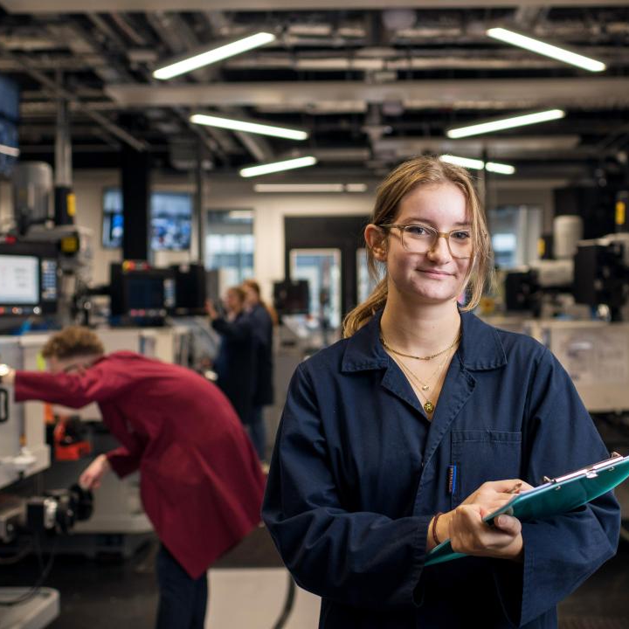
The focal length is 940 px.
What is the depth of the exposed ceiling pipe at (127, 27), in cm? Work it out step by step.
Endpoints: (117, 12), (141, 45)
Real span ~ 31.4 cm
Apparent span = sqrt((141 - 117)**2 + (45 - 12)**2) = 41 px
Depth = focal length * real span / apparent span = 940 * 31.4 / 41 = 719.9 cm
